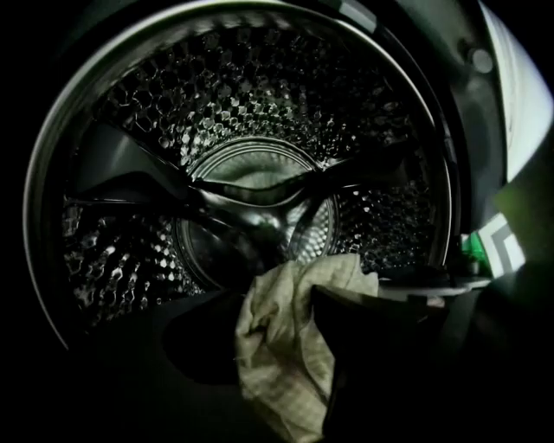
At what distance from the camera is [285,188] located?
15.11 inches

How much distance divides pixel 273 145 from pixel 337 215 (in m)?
0.328

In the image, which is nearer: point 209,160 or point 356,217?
point 209,160

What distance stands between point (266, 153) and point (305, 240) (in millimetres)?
311

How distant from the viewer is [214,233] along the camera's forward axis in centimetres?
33.9

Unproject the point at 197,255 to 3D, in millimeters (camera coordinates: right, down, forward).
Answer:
(-222, 93, 330)

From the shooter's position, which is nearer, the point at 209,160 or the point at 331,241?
the point at 209,160

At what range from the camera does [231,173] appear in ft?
1.128

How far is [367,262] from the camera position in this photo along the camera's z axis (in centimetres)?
33.6

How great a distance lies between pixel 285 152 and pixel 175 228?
39.7cm

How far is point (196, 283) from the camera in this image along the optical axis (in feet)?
1.058

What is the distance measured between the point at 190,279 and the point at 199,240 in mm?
114

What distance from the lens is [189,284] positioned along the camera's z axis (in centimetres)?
30.0

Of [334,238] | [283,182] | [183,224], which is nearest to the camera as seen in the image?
[183,224]

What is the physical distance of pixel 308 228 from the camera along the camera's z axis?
433 millimetres

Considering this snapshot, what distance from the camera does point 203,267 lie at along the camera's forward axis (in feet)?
1.100

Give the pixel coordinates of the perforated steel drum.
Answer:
[242,105]

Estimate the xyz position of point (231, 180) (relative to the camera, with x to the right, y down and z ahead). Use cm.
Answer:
(-12.5, -12.0, 34.5)

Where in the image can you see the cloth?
(289, 342)
